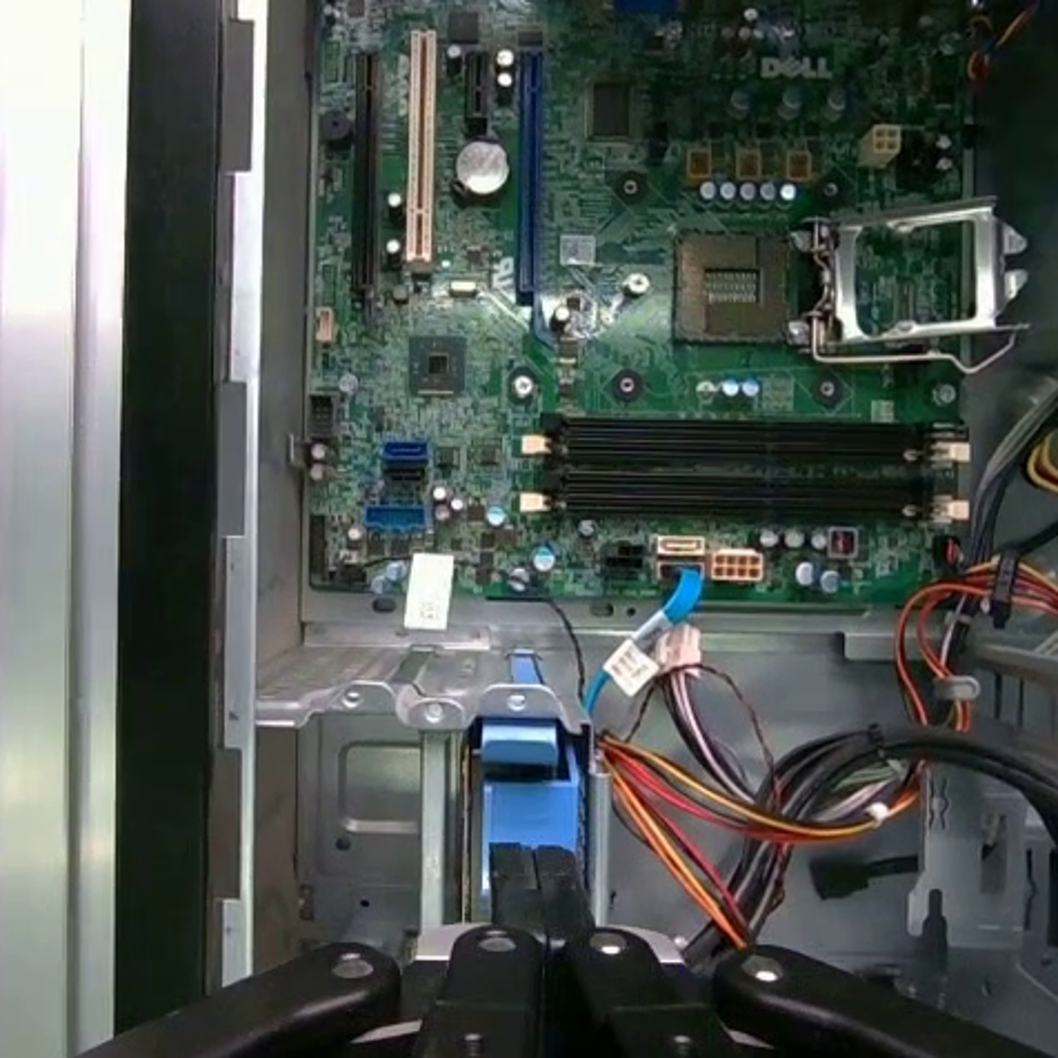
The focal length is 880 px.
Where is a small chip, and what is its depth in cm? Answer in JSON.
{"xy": [612, 98], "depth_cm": 32.9}
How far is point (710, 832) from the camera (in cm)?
33.3
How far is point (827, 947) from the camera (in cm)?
34.4
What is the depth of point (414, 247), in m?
0.32
